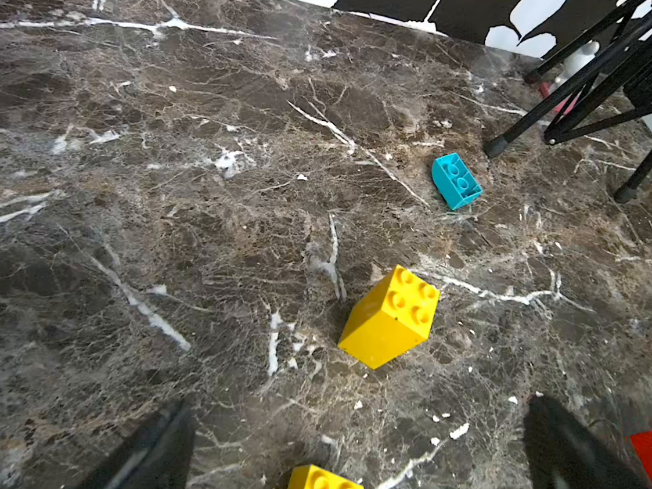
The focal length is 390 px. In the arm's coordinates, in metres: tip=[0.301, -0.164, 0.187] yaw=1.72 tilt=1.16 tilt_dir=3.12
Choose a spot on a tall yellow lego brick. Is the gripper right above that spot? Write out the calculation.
Tall yellow lego brick: at (388, 327)
Where the gripper would land: (243, 472)
Offset right in the picture ≈ 0.064 m
Offset up in the picture ≈ 0.064 m
Picture right, in the arm's axes = (cos(yaw), sin(yaw)) = (cos(1.72), sin(1.72)) = (-0.149, 0.989)
Picture up, in the arm's axes = (-sin(yaw), cos(yaw)) = (-0.989, -0.149)
Move = offset right * picture right + offset up * picture up = 0.064 * (-0.149, 0.989) + 0.064 * (-0.989, -0.149) = (-0.073, 0.054) m
Target = tip + move = (0.301, -0.164) + (-0.073, 0.054) = (0.228, -0.110) m
Length of the move = sqrt((-0.073)^2 + 0.054^2) = 0.091 m
Lined up (within 0.02 m)? 0.091 >= 0.02, so no
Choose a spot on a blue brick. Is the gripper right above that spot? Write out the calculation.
Blue brick: at (453, 179)
Where the gripper would land: (243, 472)
Offset right in the picture ≈ 0.166 m
Offset up in the picture ≈ 0.230 m
Picture right, in the arm's axes = (cos(yaw), sin(yaw)) = (cos(1.72), sin(1.72)) = (-0.149, 0.989)
Picture up, in the arm's axes = (-sin(yaw), cos(yaw)) = (-0.989, -0.149)
Move = offset right * picture right + offset up * picture up = 0.166 * (-0.149, 0.989) + 0.230 * (-0.989, -0.149) = (-0.252, 0.130) m
Target = tip + move = (0.301, -0.164) + (-0.252, 0.130) = (0.049, -0.034) m
Length of the move = sqrt((-0.252)^2 + 0.130^2) = 0.284 m
Lined up (within 0.02 m)? 0.284 >= 0.02, so no
